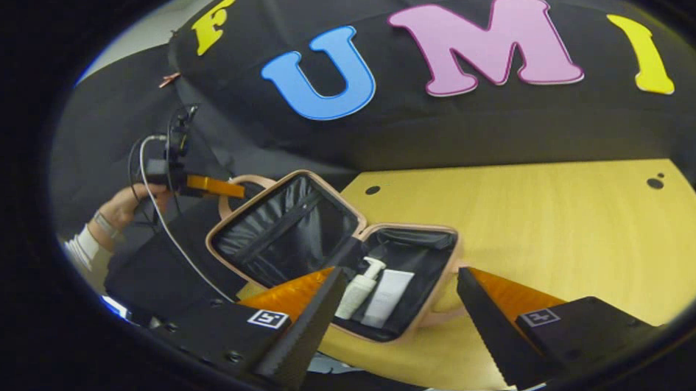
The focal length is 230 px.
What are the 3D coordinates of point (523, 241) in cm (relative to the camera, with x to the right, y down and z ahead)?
(35.5, 11.0, 34.4)

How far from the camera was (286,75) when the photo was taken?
54.3cm

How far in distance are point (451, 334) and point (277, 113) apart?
789 millimetres

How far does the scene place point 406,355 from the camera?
10.48 inches

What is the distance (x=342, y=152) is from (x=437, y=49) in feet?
1.606

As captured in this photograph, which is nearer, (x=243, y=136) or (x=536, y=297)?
(x=536, y=297)

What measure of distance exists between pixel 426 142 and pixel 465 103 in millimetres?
185

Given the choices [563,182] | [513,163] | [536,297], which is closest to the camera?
[536,297]

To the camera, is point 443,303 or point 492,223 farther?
point 492,223

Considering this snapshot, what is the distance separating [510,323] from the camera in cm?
5.7

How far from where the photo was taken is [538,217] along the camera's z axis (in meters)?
0.361

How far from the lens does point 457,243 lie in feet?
1.139

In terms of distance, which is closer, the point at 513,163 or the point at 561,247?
the point at 561,247

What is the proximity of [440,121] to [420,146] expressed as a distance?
115 millimetres

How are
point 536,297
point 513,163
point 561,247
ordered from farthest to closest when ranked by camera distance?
point 513,163 > point 561,247 > point 536,297

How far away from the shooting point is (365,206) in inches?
28.66

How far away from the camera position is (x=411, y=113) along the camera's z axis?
53.8 cm

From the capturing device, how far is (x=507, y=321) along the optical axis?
6.0 centimetres

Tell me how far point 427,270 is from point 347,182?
573 millimetres

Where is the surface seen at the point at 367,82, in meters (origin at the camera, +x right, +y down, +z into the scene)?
(0.036, -0.330, 0.505)

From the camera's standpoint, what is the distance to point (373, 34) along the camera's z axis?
0.384 m

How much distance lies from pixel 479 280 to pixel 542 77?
52.0 cm

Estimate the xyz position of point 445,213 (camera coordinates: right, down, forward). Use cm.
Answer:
(24.7, 5.4, 52.9)
